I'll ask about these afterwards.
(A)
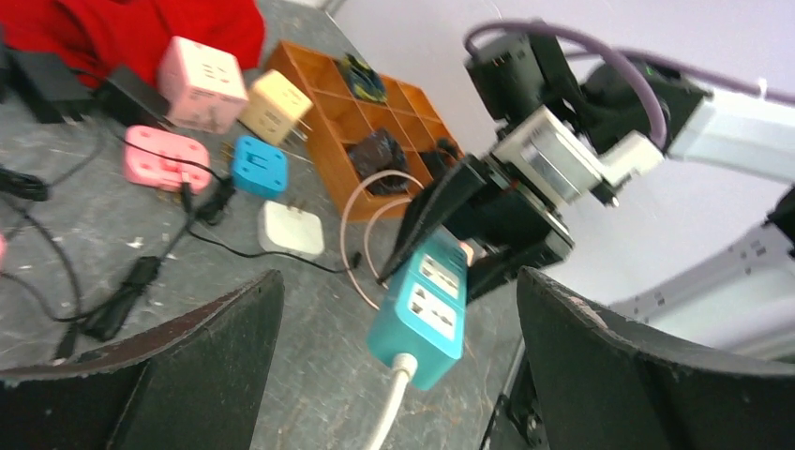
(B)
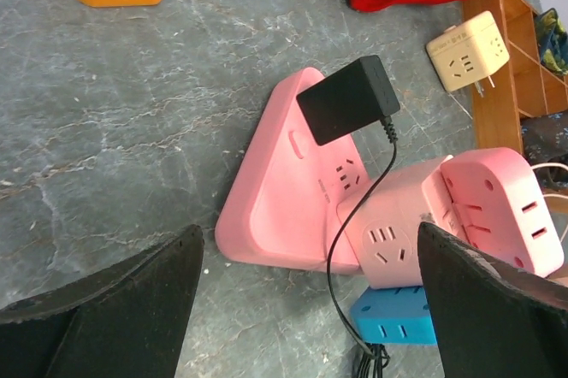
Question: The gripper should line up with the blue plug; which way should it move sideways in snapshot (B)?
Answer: Right

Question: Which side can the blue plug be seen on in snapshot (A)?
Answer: Left

